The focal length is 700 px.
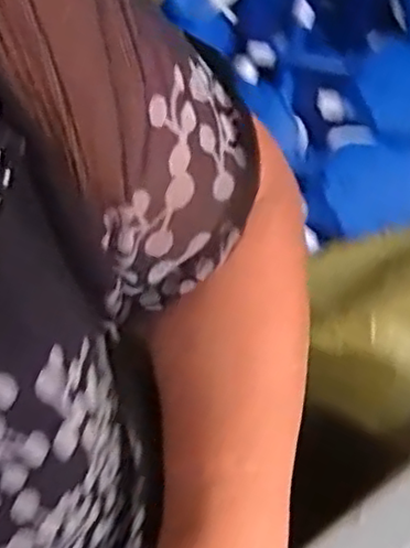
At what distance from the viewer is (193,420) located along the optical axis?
0.940ft

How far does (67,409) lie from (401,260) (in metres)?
0.24

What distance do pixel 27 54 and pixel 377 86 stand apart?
11.72 inches

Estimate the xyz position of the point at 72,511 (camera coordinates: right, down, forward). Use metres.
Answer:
(-0.044, 0.079, 0.235)

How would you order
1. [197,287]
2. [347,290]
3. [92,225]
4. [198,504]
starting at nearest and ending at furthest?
[92,225] < [198,504] < [197,287] < [347,290]

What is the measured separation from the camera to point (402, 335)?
0.39m

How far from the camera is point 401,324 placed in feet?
1.28

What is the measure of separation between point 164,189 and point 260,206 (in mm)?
60

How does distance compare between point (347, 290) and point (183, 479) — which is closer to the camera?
point (183, 479)

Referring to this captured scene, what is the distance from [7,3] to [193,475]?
0.595 ft

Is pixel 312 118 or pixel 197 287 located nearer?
pixel 197 287

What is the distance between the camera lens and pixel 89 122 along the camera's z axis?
0.736 ft

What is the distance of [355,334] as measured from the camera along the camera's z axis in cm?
39.2

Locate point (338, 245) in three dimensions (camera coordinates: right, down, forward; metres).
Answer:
(0.083, -0.018, 0.428)

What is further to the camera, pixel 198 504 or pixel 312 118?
pixel 312 118

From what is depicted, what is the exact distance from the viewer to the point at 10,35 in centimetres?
19.1

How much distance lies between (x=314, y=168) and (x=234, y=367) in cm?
17.4

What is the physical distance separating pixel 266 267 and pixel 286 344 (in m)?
0.04

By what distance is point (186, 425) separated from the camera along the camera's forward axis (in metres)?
0.29

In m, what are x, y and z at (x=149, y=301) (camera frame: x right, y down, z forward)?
(-0.024, 0.012, 0.309)

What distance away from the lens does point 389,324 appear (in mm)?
392

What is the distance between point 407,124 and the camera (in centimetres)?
43.3

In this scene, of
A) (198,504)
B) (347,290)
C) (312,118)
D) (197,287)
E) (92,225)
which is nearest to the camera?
(92,225)
